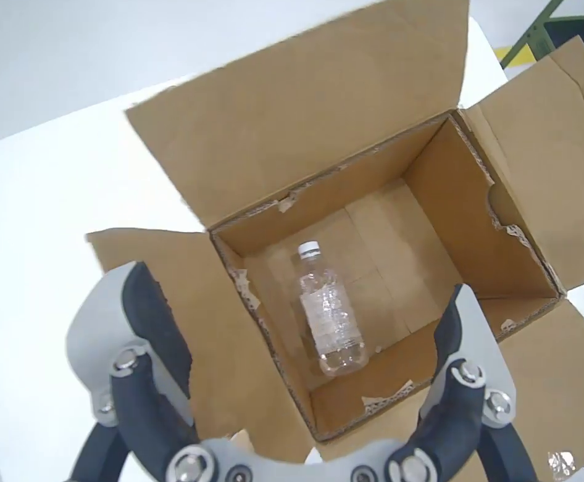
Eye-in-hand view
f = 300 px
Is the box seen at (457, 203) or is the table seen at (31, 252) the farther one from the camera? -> the table
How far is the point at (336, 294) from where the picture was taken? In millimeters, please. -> roughly 390 millimeters
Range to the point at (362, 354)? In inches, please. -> roughly 15.8 inches
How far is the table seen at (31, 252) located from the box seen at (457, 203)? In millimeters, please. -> roughly 625 millimeters
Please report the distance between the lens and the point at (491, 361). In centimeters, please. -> roughly 8.1 centimeters
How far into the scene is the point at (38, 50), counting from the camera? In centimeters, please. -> roughly 126.4 centimeters
